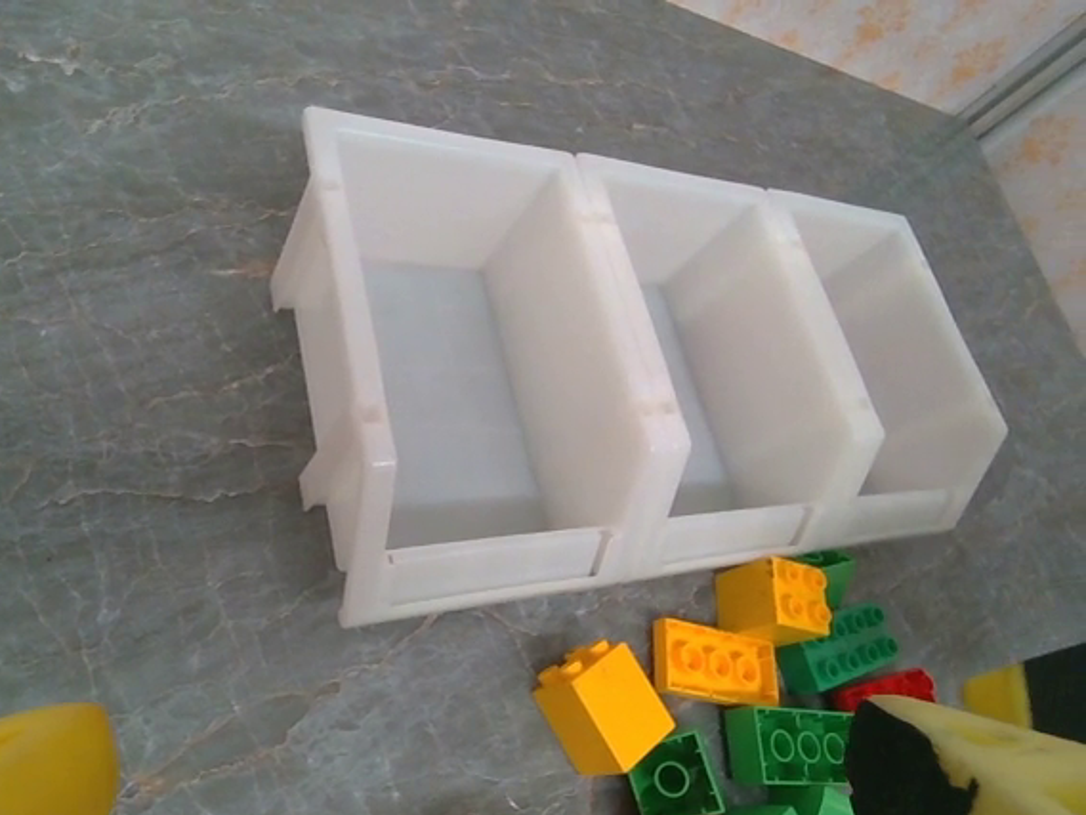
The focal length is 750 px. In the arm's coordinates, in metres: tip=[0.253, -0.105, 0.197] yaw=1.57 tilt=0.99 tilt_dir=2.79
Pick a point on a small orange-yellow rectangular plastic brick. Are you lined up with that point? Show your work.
Small orange-yellow rectangular plastic brick: pixel (604, 710)
Going straight down, the gripper lands at: (217, 791)
Offset right in the picture ≈ 0.131 m
Offset up in the picture ≈ 0.029 m
Picture right, in the arm's axes = (cos(yaw), sin(yaw)) = (cos(1.57), sin(1.57)) = (0.001, 1.000)
Picture up, in the arm's axes = (-sin(yaw), cos(yaw)) = (-1.000, 0.001)
Move = offset right × picture right + offset up × picture up = 0.131 × (0.001, 1.000) + 0.029 × (-1.000, 0.001) = (-0.029, 0.131) m
Goal = tip + move = (0.253, -0.105) + (-0.029, 0.131) = (0.224, 0.026) m
Distance to move = √((-0.029)² + 0.131²) = 0.134 m
Lined up (within 0.02 m)? 0.134 ≥ 0.02, so no
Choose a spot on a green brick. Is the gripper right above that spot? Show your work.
Green brick: pixel (676, 791)
Going straight down, the gripper lands at: (217, 791)
Offset right in the picture ≈ 0.172 m
Offset up in the picture ≈ 0.001 m
Picture right, in the arm's axes = (cos(yaw), sin(yaw)) = (cos(1.57), sin(1.57)) = (0.001, 1.000)
Picture up, in the arm's axes = (-sin(yaw), cos(yaw)) = (-1.000, 0.001)
Move = offset right × picture right + offset up × picture up = 0.172 × (0.001, 1.000) + 0.001 × (-1.000, 0.001) = (-0.001, 0.172) m
Goal = tip + move = (0.253, -0.105) + (-0.001, 0.172) = (0.252, 0.067) m
Distance to move = √((-0.001)² + 0.172²) = 0.172 m
Lined up (within 0.02 m)? 0.172 ≥ 0.02, so no
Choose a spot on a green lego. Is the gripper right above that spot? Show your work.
Green lego: pixel (859, 647)
Going straight down, the gripper lands at: (217, 791)
Offset right in the picture ≈ 0.294 m
Offset up in the picture ≈ 0.067 m
Picture right, in the arm's axes = (cos(yaw), sin(yaw)) = (cos(1.57), sin(1.57)) = (0.001, 1.000)
Picture up, in the arm's axes = (-sin(yaw), cos(yaw)) = (-1.000, 0.001)
Move = offset right × picture right + offset up × picture up = 0.294 × (0.001, 1.000) + 0.067 × (-1.000, 0.001) = (-0.067, 0.294) m
Goal = tip + move = (0.253, -0.105) + (-0.067, 0.294) = (0.186, 0.189) m
Distance to move = √((-0.067)² + 0.294²) = 0.302 m
Lined up (within 0.02 m)? 0.302 ≥ 0.02, so no
